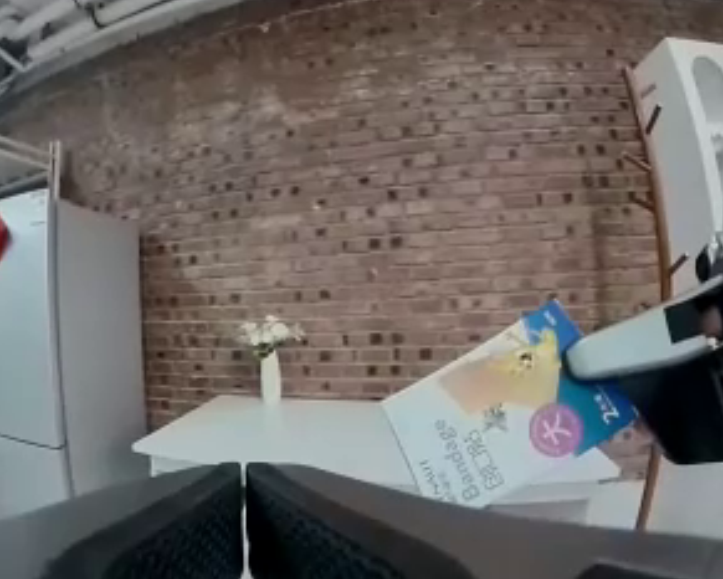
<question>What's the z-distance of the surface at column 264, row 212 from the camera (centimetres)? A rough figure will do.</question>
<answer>Maybe 149 cm.</answer>
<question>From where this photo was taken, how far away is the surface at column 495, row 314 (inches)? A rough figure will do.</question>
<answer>Looks like 57 in.</answer>
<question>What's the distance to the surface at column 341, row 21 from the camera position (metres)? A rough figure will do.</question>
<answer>That's 1.49 m.</answer>
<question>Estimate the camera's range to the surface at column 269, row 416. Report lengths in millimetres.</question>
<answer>Around 1261 mm.</answer>
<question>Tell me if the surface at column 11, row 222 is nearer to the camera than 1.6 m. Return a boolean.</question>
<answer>true</answer>
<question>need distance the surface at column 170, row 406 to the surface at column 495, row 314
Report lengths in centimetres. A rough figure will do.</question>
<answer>Looks like 142 cm.</answer>
